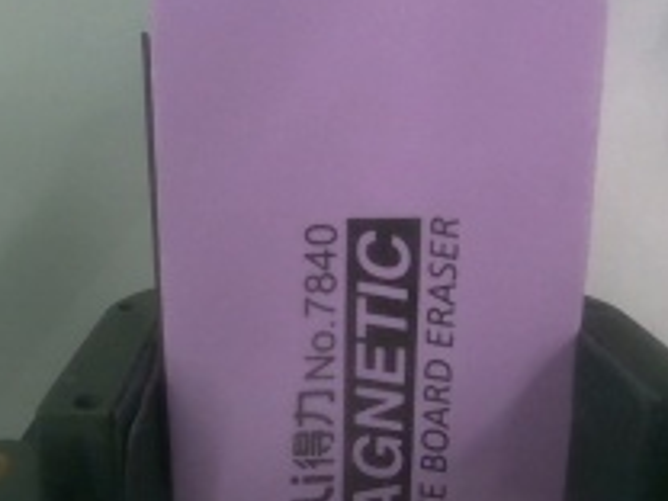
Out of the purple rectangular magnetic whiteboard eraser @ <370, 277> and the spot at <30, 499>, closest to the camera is the spot at <30, 499>.
